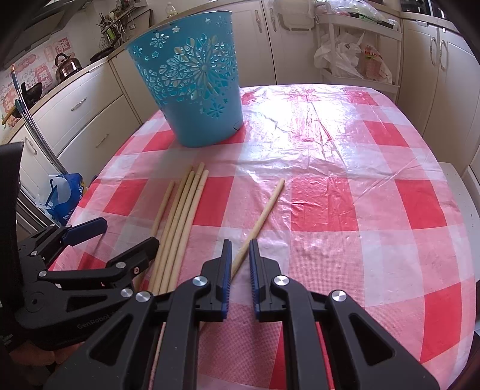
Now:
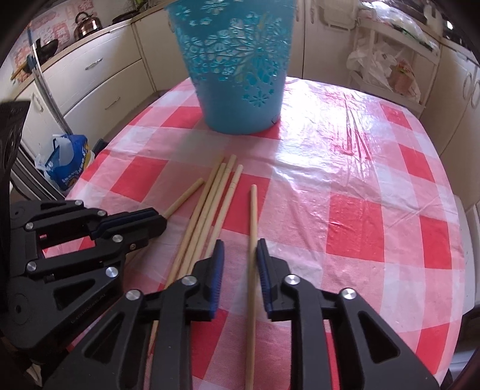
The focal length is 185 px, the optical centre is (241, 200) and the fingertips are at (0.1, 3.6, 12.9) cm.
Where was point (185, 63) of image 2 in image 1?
[150, 92]
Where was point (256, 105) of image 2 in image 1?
[214, 116]
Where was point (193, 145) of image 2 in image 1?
[168, 162]
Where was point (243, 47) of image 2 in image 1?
[189, 68]
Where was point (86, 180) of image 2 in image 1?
[82, 207]
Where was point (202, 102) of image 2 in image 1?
[170, 123]
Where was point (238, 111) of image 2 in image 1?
[200, 125]
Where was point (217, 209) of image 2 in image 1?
[188, 209]
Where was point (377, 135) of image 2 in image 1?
[339, 118]
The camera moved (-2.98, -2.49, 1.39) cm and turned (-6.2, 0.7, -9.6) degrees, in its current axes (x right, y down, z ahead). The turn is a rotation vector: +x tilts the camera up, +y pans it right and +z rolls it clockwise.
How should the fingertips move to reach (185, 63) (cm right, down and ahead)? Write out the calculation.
Match in image 1: (150, 92)
Lens distortion: too large to triangulate
Depth by eye ~ 14.5 cm
Right of the camera ~ -5.8 cm
Down from the camera ~ -14.2 cm
Offset = (right, down, depth) - fingertips = (-5.8, -14.2, 14.5) - (0.1, 3.6, 12.9) = (-5.9, -17.8, 1.6) cm
Would closing now pinch that exact spot? no
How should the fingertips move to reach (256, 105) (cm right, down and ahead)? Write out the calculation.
Match in image 1: (214, 116)
Lens distortion: too large to triangulate
Depth by eye ~ 16.8 cm
Right of the camera ~ 1.5 cm
Down from the camera ~ -9.6 cm
Offset = (right, down, depth) - fingertips = (1.5, -9.6, 16.8) - (0.1, 3.6, 12.9) = (1.4, -13.2, 3.9) cm
Would closing now pinch that exact spot? no
